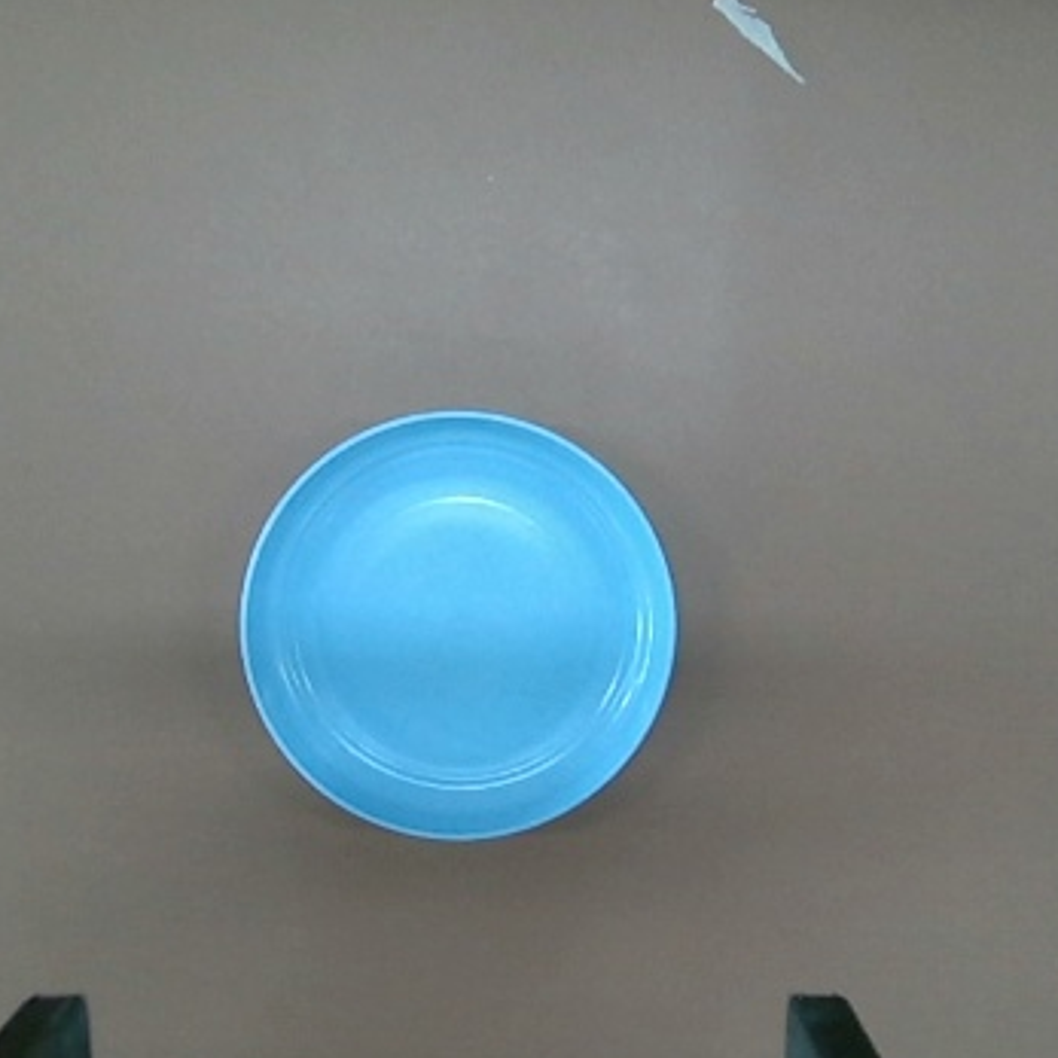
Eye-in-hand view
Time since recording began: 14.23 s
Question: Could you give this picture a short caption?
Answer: Blue dish on a plain surface

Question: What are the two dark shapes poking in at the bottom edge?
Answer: The gripper's fingers

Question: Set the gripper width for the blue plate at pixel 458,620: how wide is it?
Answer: Roughly 19.7 cm.

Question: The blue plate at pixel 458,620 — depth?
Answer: Roughly 55.1 cm.

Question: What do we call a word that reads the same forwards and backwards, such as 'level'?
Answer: A word that reads the same in both directions is called a palindrome.

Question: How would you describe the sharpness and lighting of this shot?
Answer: The lighting is soft and fairly dim, and the image is slightly soft and grainy.

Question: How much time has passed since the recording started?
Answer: 14.23 s

